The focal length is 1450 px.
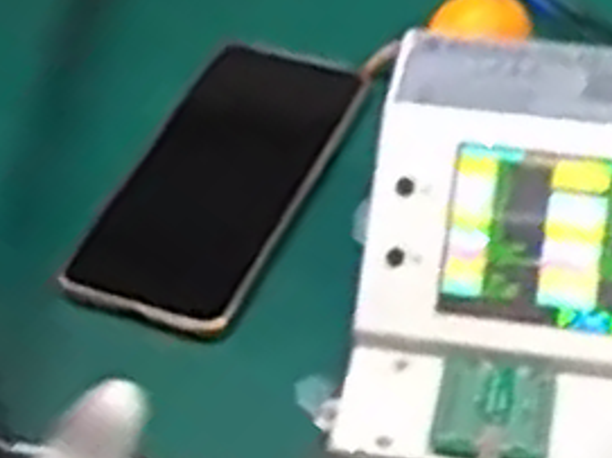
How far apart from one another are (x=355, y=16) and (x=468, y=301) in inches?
10.57

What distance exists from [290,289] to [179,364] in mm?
54

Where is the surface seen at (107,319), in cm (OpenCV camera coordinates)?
(-7.9, 3.6, 58.3)

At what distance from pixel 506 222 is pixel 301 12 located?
26.0 cm

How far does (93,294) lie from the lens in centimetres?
58.6

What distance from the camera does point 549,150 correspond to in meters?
0.527

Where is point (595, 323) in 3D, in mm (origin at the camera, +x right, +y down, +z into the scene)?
(104, 34, 515)

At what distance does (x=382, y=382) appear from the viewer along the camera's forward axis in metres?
0.519

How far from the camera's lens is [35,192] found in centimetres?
70.8

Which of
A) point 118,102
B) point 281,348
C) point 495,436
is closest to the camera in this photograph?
point 495,436

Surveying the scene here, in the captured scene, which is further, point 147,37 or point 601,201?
point 147,37

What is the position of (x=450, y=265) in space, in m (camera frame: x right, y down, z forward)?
(0.053, 0.013, 0.526)

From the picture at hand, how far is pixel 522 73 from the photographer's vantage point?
54.8 cm

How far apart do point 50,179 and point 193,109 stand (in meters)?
0.092

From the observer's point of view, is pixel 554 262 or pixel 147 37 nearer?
pixel 554 262

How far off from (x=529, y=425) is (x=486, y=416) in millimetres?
15

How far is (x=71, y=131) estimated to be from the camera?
715mm

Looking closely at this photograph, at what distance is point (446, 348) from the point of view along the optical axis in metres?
0.521

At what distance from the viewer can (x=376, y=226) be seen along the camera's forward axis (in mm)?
528

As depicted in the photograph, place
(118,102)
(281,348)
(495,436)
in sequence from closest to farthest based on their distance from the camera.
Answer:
(495,436) → (281,348) → (118,102)

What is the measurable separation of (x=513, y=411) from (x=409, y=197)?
8.9 cm

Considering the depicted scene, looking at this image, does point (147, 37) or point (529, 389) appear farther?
point (147, 37)

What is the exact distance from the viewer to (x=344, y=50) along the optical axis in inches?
29.62
